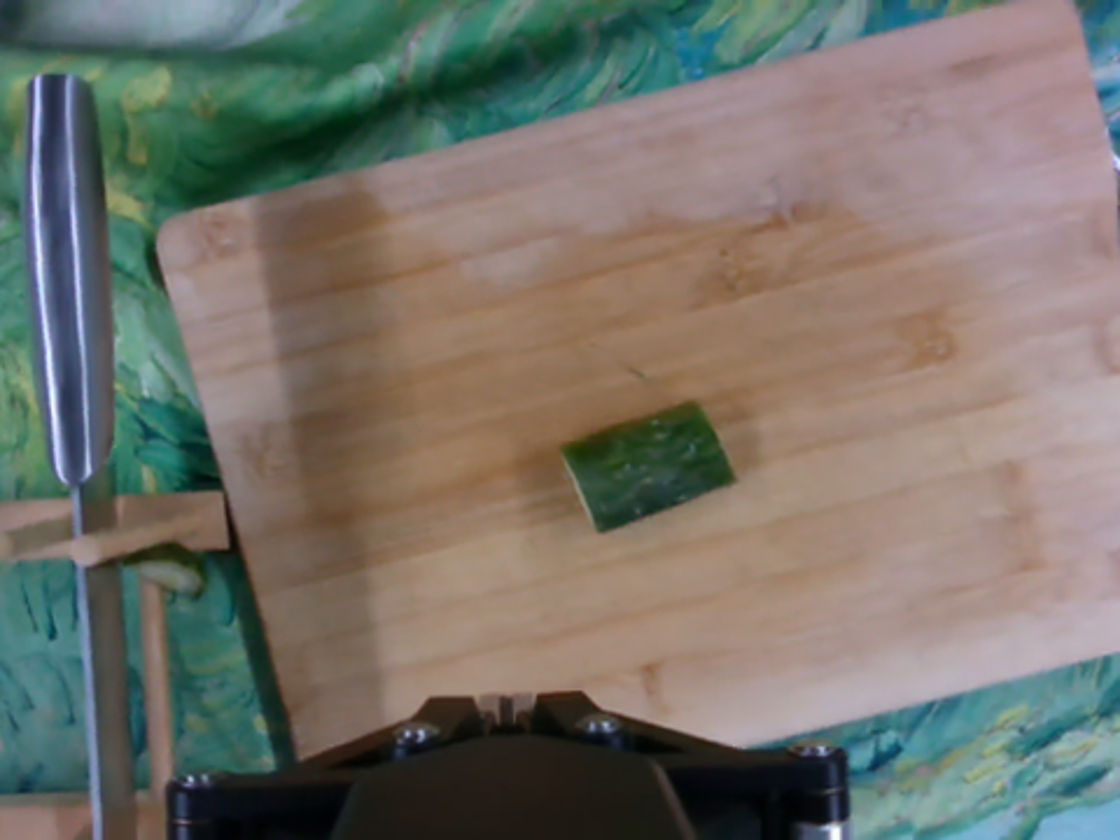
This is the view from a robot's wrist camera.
Question: Which way must the camera pan, right or left, for the wooden cutting board seen at 883,257 to arrive at the middle of the frame?
Answer: right

Question: If one arm comes in from the left edge of the photo and another from the right, which arm is farther from the wooden cutting board seen at 883,257, left or right?
Answer: left

